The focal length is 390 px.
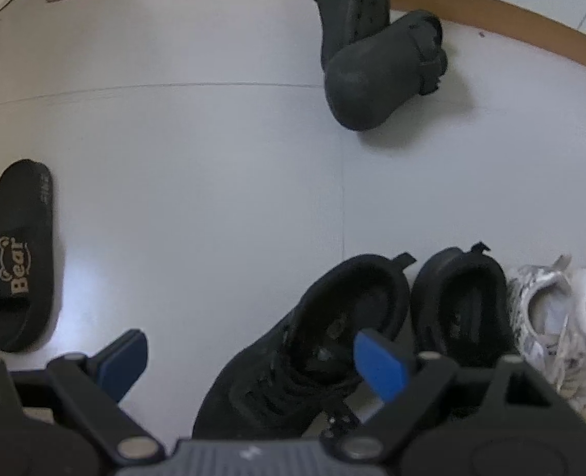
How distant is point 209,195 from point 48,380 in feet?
1.393

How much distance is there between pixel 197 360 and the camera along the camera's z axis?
0.424m

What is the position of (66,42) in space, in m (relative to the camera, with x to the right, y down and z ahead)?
(-0.437, -0.396, 0.587)

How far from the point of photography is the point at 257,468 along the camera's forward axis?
0.055m

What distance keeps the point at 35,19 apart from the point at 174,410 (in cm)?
86.6

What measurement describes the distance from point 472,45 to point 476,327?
1.743 ft

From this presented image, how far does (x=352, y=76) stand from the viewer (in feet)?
1.364

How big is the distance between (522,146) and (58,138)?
756 mm

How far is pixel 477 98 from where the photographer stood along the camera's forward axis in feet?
1.844

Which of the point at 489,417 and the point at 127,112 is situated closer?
the point at 489,417

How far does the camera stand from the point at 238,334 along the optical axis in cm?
43.5

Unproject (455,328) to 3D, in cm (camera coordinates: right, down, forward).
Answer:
(19.1, 10.3, 40.7)

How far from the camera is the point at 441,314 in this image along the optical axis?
38.8 cm

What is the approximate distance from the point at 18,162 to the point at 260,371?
467 millimetres

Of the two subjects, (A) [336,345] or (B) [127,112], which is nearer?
(A) [336,345]

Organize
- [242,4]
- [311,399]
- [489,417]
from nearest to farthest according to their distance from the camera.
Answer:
1. [489,417]
2. [311,399]
3. [242,4]

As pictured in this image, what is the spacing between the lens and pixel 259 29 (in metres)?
0.590

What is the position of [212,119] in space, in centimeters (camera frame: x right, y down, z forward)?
(-11.4, -17.2, 52.6)

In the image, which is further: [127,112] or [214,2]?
[214,2]

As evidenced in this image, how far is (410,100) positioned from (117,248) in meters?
0.480

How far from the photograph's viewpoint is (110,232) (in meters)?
0.468

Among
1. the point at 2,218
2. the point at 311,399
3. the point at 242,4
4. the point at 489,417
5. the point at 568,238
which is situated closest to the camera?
the point at 489,417

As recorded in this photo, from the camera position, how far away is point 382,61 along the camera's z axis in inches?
16.82
